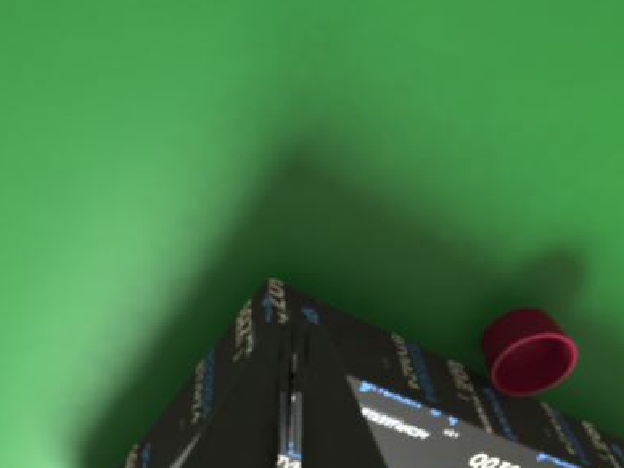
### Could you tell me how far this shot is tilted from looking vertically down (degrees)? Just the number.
34

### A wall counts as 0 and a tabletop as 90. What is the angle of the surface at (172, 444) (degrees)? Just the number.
1

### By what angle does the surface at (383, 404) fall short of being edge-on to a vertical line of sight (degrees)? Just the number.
90

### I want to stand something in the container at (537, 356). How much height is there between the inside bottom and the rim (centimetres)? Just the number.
1.1

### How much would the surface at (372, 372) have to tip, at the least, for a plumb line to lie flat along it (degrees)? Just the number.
1

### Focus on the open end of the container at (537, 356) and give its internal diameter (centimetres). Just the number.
2.8

